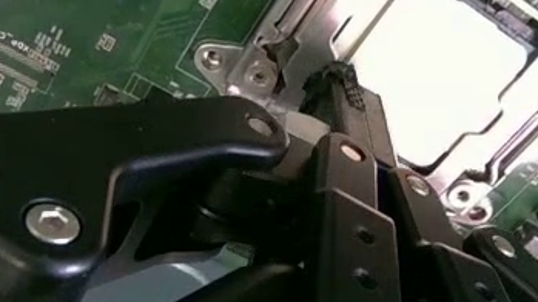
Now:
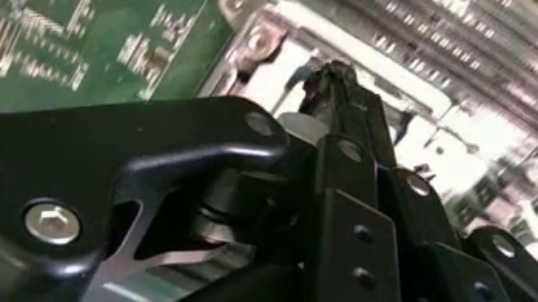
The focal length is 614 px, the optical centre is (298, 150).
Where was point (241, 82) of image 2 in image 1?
out of view
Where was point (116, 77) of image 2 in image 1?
out of view
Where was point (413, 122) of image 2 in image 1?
out of view
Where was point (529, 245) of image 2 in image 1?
out of view
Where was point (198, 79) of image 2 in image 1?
out of view
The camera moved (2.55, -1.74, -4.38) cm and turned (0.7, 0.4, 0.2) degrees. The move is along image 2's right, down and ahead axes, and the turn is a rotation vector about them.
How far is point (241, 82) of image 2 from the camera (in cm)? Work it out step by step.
In image 1: out of view, so can't triangulate
Estimated depth ≈ 19.2 cm
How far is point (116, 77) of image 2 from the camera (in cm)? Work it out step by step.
In image 1: out of view, so can't triangulate
Estimated depth ≈ 19.7 cm
